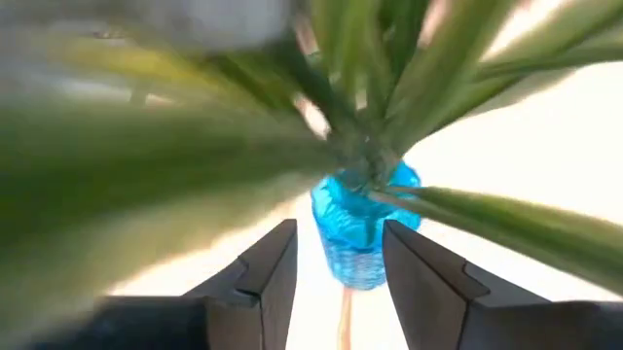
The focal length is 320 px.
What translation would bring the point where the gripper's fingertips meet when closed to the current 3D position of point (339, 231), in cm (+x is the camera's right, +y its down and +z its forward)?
(0.1, 0.6, 3.1)

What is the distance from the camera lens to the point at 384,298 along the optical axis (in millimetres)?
229

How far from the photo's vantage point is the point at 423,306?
75mm

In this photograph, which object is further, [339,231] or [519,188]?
[519,188]

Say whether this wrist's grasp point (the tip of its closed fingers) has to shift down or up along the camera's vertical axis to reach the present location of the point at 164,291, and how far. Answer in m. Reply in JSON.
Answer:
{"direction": "down", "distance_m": 0.072}

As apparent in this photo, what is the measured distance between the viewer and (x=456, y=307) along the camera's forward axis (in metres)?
0.062

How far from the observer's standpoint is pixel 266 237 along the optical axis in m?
0.088

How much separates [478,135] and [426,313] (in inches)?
9.95

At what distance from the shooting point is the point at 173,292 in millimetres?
248

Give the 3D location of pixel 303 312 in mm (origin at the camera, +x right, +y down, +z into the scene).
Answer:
(-7, 99, 231)

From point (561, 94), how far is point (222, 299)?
1.184ft

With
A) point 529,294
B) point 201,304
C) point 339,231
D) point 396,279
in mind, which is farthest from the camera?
point 339,231

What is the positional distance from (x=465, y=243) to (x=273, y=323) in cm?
21.4

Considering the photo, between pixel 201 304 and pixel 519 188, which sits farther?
pixel 519 188

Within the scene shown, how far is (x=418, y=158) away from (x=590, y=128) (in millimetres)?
154

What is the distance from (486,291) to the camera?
0.199ft

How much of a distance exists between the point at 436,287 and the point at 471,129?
10.12 inches

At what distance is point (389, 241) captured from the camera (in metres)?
0.097

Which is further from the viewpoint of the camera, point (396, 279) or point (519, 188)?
point (519, 188)

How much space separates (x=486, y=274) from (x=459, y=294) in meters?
0.012

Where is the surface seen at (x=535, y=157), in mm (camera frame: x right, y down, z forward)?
(192, -18, 267)

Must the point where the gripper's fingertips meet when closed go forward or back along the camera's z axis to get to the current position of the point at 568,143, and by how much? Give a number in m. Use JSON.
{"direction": "forward", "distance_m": 0.161}

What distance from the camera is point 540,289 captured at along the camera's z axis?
0.720ft

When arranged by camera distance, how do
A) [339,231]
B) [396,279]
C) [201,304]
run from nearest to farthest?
[201,304]
[396,279]
[339,231]

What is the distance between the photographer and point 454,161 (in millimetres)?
274

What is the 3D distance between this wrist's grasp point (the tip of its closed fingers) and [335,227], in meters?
0.031

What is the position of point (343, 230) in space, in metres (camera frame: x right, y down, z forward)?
(0.014, 0.024, 0.139)
